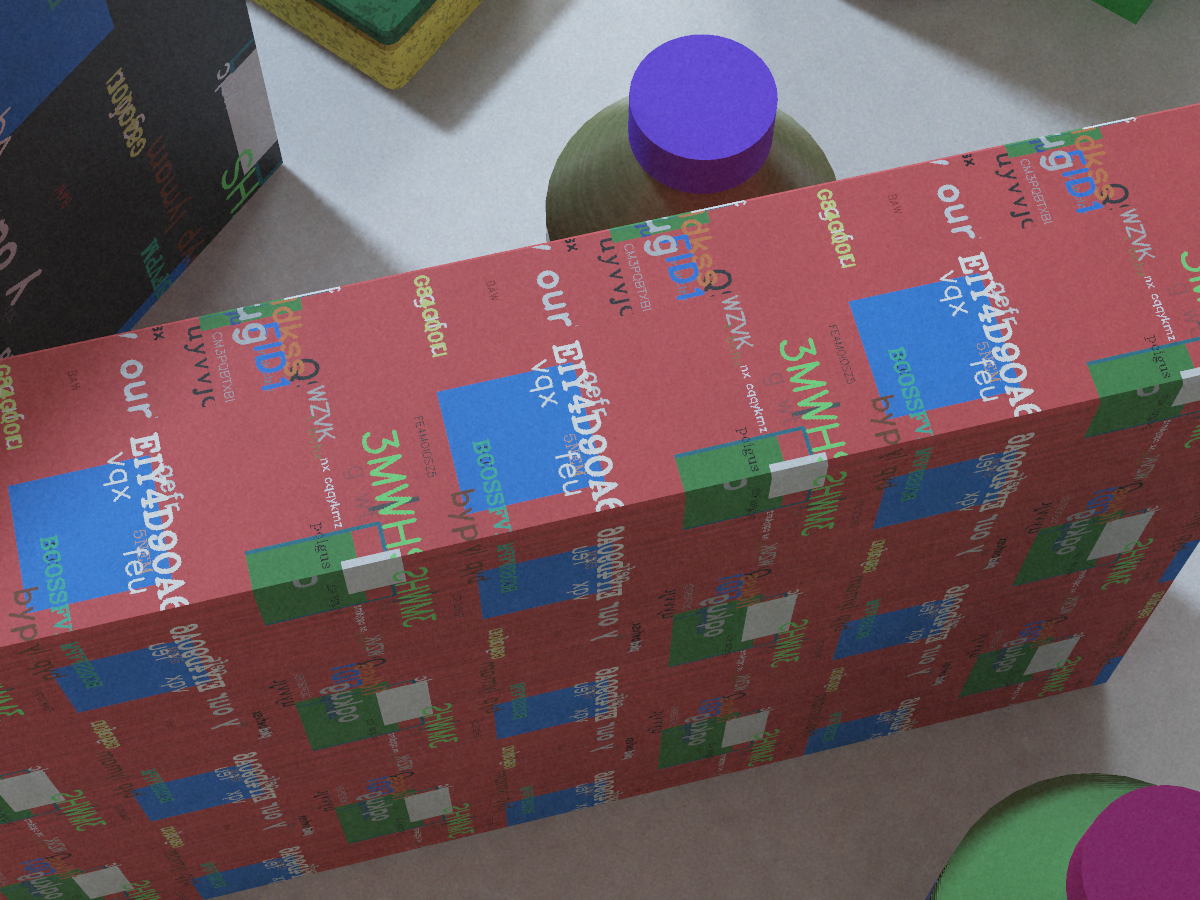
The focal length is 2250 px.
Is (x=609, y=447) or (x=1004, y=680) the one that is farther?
(x=1004, y=680)

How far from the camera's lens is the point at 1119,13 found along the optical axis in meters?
0.64

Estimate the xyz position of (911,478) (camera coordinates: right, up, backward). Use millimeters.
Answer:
(55, -5, -397)

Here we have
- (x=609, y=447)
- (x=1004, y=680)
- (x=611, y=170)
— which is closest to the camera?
(x=609, y=447)

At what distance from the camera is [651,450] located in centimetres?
38.2

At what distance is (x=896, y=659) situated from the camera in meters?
0.49

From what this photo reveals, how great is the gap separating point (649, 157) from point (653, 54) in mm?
21

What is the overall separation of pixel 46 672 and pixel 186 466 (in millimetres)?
42

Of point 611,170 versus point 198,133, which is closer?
point 611,170

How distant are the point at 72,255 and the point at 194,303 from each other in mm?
57

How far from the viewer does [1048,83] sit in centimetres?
62.8

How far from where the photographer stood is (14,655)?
36.9cm

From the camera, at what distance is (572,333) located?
1.282 ft

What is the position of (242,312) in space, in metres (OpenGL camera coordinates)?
(-0.062, 0.024, -0.392)

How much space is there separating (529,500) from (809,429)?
0.162ft

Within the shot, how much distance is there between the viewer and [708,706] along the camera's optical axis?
1.610 ft

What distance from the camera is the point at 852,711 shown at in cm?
52.2

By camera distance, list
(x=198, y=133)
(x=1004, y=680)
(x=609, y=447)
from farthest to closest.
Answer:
(x=198, y=133) → (x=1004, y=680) → (x=609, y=447)

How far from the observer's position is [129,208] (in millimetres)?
556

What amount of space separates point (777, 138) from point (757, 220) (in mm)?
79

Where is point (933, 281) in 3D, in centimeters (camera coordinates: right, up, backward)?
(5.9, 3.0, -39.5)

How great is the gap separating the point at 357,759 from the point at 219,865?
0.214 ft
